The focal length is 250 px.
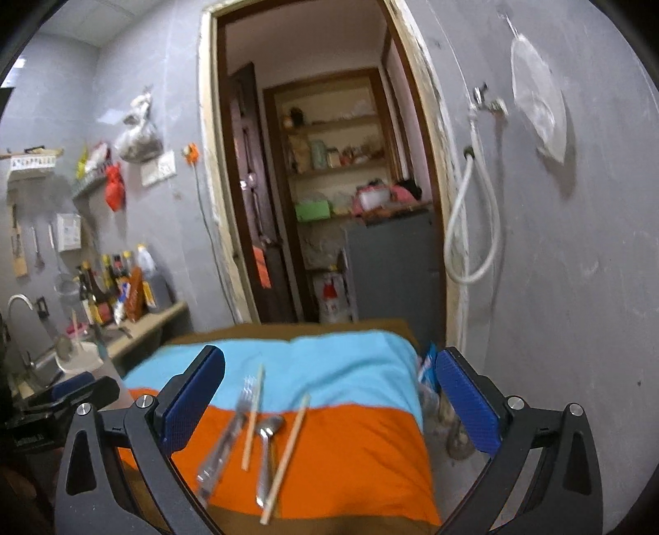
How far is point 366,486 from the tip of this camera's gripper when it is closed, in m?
0.168

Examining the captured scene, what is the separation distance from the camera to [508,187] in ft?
1.647

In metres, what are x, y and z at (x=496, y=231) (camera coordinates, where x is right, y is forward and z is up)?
(0.454, 0.560, 0.118)

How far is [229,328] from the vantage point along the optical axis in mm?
519

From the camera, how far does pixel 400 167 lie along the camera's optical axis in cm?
173.6

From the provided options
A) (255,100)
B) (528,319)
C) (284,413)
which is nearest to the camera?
(284,413)

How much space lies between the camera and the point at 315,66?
1.563m

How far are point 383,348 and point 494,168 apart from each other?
23.14 inches

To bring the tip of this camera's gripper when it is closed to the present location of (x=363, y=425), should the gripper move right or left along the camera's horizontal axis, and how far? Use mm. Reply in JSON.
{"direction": "right", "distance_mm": 41}

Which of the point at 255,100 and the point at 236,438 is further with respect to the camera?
the point at 255,100

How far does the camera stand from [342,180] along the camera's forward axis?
76.84 inches

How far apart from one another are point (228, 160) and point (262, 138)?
706 mm

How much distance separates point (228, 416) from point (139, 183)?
2.991ft

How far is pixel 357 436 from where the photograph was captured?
237 millimetres

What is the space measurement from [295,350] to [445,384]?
1.075 feet

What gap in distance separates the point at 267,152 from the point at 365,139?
815 millimetres

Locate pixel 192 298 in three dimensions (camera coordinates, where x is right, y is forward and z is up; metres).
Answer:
(-0.490, 0.834, -0.088)

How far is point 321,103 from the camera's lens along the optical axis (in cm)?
178.0

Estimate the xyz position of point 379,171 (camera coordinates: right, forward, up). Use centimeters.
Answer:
(42.4, 189.3, 83.6)

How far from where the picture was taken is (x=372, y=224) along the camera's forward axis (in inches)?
42.05

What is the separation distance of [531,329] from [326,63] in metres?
2.229

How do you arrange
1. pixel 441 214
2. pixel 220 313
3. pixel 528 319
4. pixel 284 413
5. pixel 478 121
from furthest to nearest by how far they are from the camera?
pixel 220 313 → pixel 441 214 → pixel 478 121 → pixel 528 319 → pixel 284 413

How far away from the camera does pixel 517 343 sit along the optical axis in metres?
0.545

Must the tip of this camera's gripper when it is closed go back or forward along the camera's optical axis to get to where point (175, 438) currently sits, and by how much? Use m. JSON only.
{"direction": "back", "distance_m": 0.071}

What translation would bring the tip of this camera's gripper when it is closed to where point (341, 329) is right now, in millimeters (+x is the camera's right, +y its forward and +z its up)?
(25, 314, -59)

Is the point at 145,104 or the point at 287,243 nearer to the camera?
the point at 145,104

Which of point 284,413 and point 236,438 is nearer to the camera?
point 236,438
